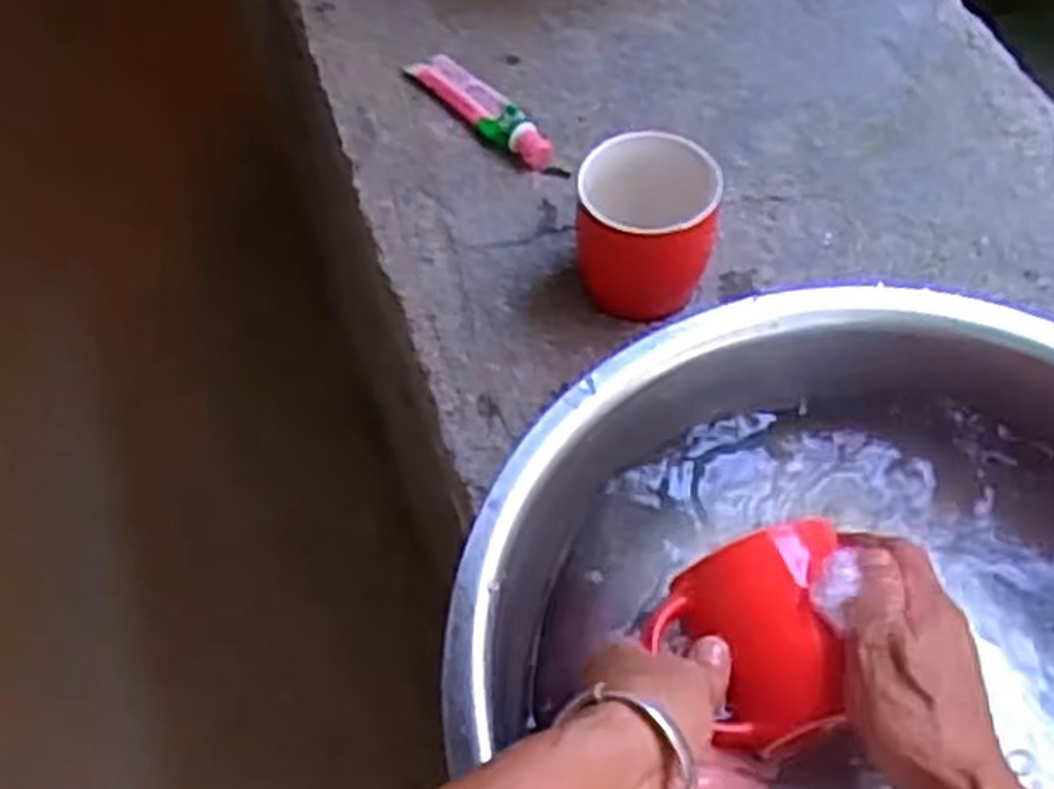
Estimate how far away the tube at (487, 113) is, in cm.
74.5
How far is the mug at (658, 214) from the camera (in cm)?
61.5
